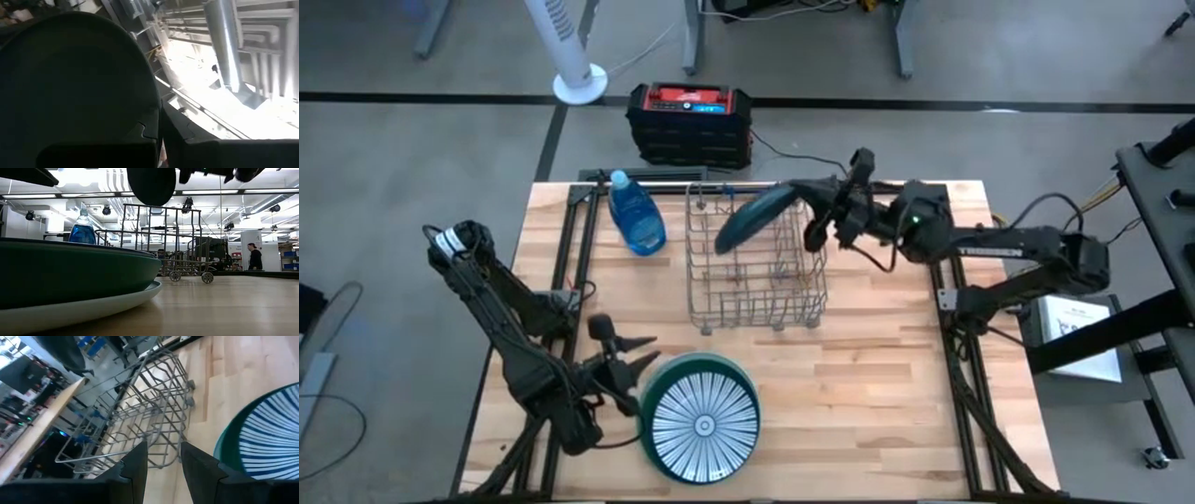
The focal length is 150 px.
Give the lateral move that would center the gripper on the rack at x=140, y=415.
(A) right 1.8 inches
(B) left 1.8 inches
Answer: B
how far is the striped plate at x=271, y=438 in front of gripper along the direction its pointing
(A) 3.8 inches
(B) 1.0 inches
(C) 7.5 inches
(D) 1.9 inches
Answer: A
How far is the rack at x=140, y=415 in front of your fingers, counting only the gripper's forward direction?
(A) 15.9 inches
(B) 7.5 inches
Answer: A
